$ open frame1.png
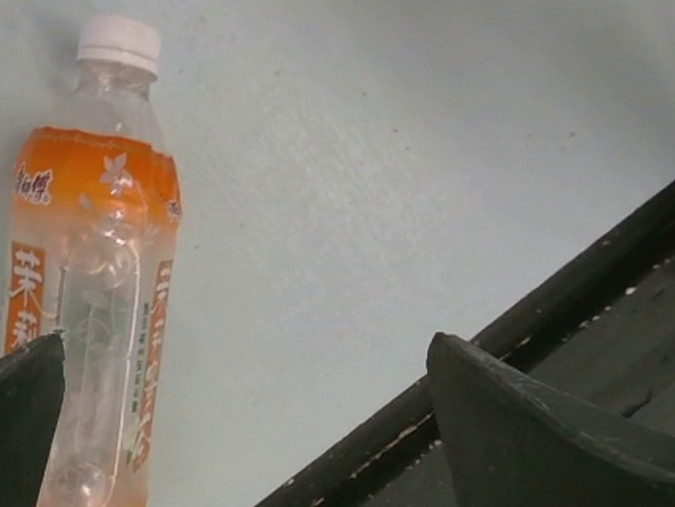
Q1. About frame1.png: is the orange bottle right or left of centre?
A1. Left.

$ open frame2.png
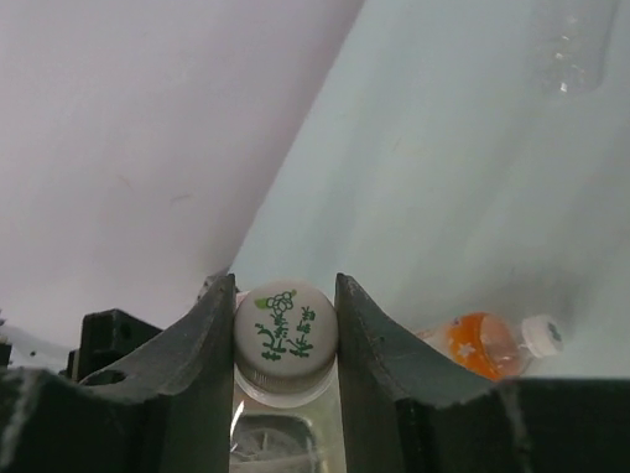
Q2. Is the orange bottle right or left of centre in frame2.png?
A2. Right.

